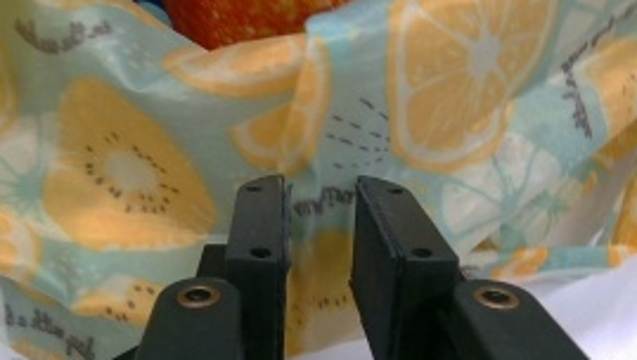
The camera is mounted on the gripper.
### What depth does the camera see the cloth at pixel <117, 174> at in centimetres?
The distance from the camera to the cloth at pixel <117, 174> comes out to 12.2 cm.

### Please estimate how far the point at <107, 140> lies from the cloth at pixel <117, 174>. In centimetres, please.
As the crow flies, the point at <107, 140> to the cloth at pixel <117, 174> is 0.8 cm.

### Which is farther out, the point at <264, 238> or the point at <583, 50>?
Of the pair the point at <264, 238> and the point at <583, 50>, the one farther out is the point at <583, 50>.

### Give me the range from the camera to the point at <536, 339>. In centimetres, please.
From the lens, the point at <536, 339> is about 6.6 cm away.

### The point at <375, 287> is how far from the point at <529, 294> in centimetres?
The Euclidean distance from the point at <529, 294> to the point at <375, 287> measures 2.5 cm.

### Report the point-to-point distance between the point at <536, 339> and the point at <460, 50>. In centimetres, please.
The segment joining the point at <536, 339> and the point at <460, 50> has a length of 7.3 cm.

